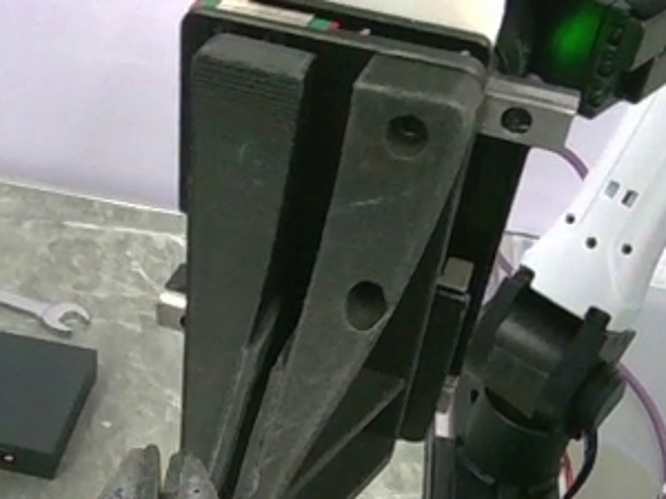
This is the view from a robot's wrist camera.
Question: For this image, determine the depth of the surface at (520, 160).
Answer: 20.5 cm

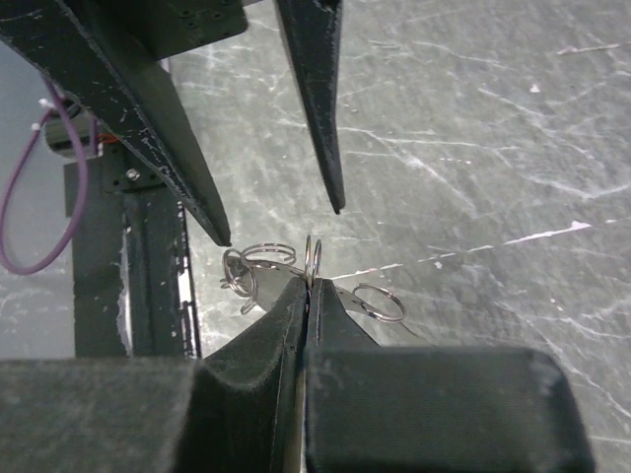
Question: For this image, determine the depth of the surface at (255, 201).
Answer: 47.4 cm

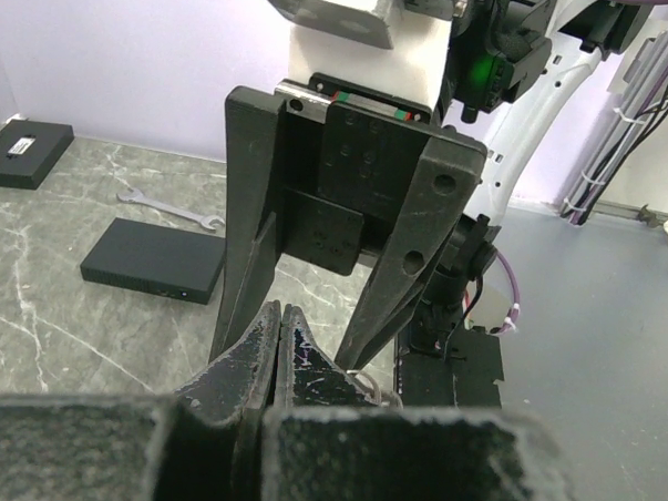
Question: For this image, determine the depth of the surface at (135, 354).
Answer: 50.7 cm

